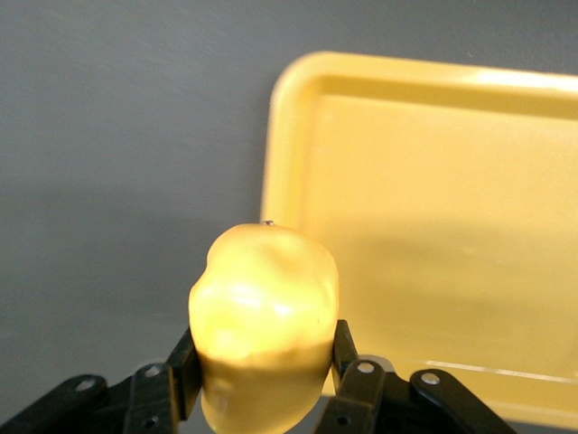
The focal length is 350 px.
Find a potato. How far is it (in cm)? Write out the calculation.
Position in the image: (264, 312)
Endpoints: (190, 328), (334, 328)
Apparent size = 334 − 190 = 144 px
Actual size ≈ 5.7 cm
Depth = focal length × actual size / apparent size = 350 × 5.7 / 144 = 13.9 cm
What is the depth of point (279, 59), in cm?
26.3
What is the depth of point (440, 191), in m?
0.272
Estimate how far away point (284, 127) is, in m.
0.246
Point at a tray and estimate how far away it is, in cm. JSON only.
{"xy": [452, 226], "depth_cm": 27.8}
